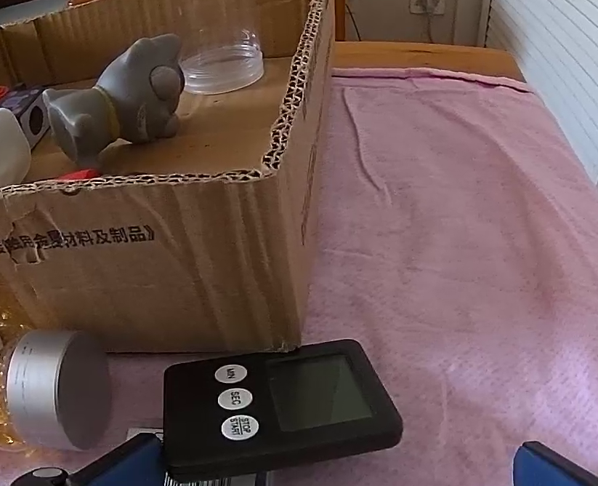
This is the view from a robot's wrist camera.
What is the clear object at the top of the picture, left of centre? A clear plastic container
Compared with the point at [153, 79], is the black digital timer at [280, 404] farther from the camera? No
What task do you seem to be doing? Picking up the digital timer
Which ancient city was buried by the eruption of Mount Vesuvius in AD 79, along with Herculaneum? Pompeii
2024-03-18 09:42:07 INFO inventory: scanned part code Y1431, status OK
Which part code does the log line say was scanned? Y1431
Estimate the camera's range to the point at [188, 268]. 153 millimetres
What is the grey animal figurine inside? A cardboard box
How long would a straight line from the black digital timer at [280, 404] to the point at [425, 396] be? 52 millimetres
